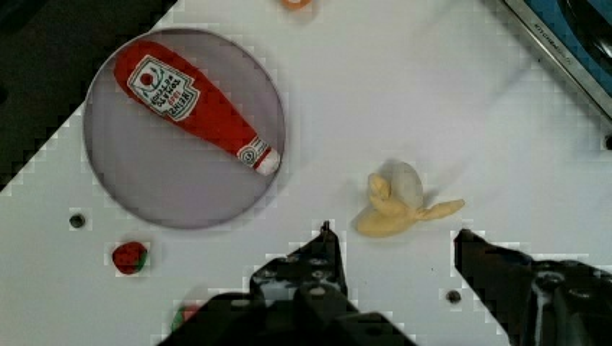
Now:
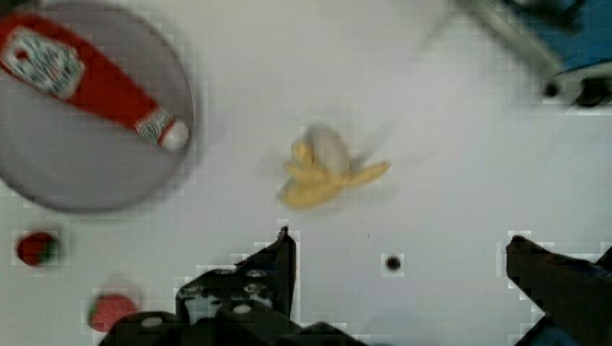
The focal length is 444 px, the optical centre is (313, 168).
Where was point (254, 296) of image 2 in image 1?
on the gripper
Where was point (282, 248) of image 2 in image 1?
on the gripper
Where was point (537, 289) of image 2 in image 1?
on the gripper
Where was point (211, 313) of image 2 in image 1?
on the gripper
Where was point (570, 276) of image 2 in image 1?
on the gripper
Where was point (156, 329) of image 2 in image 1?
on the gripper
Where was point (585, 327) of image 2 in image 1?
on the gripper
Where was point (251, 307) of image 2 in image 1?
on the gripper
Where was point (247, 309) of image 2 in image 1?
on the gripper
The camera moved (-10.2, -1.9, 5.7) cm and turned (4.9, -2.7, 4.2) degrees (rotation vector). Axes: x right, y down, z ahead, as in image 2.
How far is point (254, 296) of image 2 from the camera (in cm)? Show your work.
Match in image 1: it moves with the camera, so can't triangulate
Depth by eye ~ 10.7 cm
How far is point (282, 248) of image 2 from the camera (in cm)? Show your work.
Match in image 1: it moves with the camera, so can't triangulate
Depth by eye ~ 14.0 cm
